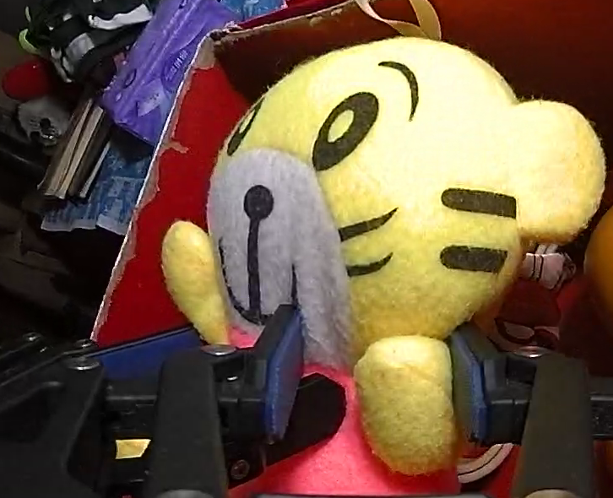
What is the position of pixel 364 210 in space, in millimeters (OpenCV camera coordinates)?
(14, -9, 149)

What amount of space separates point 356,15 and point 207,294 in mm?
103

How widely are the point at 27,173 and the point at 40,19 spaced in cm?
36.2

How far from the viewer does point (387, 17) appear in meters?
0.189

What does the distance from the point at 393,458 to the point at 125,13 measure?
635 mm

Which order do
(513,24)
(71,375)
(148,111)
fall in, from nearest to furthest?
(71,375) < (513,24) < (148,111)

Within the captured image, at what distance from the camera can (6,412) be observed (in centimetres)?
8.1

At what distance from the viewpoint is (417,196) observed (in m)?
0.144

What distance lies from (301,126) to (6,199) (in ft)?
3.750

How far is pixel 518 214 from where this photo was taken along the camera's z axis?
14.7cm

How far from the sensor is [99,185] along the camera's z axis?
74.6cm

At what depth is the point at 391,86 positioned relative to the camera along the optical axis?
15.5cm

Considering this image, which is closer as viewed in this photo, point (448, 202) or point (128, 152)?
point (448, 202)

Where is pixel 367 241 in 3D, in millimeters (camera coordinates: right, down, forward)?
(14, -2, 149)

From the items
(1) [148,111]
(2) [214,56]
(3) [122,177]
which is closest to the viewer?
(2) [214,56]

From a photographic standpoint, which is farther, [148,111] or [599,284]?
[148,111]

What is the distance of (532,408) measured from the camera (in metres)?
0.081

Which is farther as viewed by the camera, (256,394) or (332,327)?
(332,327)

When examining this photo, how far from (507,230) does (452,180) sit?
0.019 meters

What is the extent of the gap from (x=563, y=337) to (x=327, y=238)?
0.126m

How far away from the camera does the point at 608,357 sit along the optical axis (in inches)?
8.46

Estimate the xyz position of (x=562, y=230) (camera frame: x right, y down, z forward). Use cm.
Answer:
(6.4, -0.4, 14.8)

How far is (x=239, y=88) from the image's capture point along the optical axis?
0.890 feet
